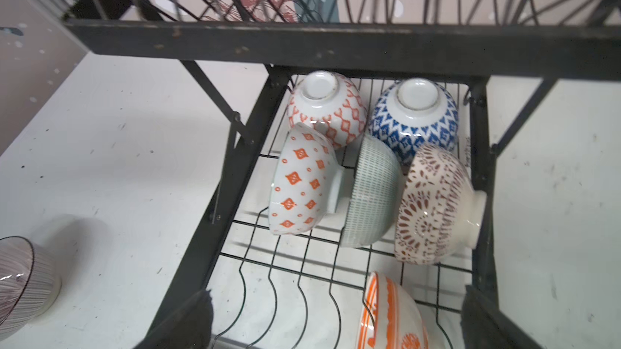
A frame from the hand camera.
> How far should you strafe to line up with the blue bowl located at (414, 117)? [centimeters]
In the left-right direction, the blue bowl is displaced from the claw by 8.3 centimetres right.
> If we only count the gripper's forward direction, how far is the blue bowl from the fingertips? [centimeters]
In the pointing direction, the distance still to close between the jaws and the blue bowl is 20.3 centimetres.
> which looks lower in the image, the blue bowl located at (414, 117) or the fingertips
The fingertips are lower in the image.
